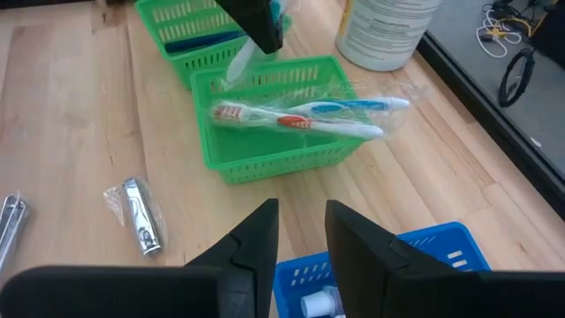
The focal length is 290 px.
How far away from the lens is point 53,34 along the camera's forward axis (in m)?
0.37

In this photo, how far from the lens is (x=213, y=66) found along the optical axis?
1.052 feet

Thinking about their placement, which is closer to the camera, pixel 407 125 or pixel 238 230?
pixel 238 230

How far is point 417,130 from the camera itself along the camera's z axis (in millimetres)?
335

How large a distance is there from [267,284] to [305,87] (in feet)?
0.91

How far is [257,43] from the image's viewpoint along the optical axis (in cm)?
23.6

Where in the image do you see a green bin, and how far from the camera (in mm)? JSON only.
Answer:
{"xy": [264, 163], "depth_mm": 244}

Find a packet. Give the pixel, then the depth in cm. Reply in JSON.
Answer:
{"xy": [141, 224], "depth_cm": 24.4}

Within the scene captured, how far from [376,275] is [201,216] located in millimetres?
220

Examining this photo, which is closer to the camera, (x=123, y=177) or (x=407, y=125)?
(x=123, y=177)

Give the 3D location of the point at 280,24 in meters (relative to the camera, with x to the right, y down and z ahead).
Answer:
(0.000, -0.111, 0.233)

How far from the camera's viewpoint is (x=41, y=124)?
0.976ft

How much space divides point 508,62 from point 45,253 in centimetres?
234.6

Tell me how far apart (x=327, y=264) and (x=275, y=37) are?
7.10 inches

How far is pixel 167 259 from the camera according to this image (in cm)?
23.9

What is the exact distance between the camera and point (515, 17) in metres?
1.95

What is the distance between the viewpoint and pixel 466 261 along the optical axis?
0.699 feet

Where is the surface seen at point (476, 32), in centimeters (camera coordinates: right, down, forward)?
(133.1, -87.0, 192.3)
